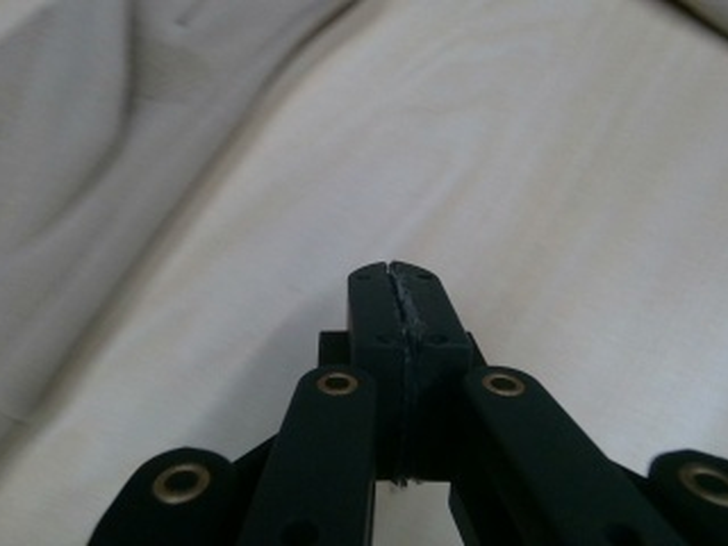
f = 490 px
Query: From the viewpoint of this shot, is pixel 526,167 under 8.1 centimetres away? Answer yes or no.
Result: no
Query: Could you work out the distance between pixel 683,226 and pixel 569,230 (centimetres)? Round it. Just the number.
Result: 3
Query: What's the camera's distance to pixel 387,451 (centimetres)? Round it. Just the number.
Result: 8
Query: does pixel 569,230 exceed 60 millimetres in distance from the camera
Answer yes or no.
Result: yes
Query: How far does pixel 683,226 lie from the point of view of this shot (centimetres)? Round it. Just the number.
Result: 14
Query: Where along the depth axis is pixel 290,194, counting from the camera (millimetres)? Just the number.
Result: 148
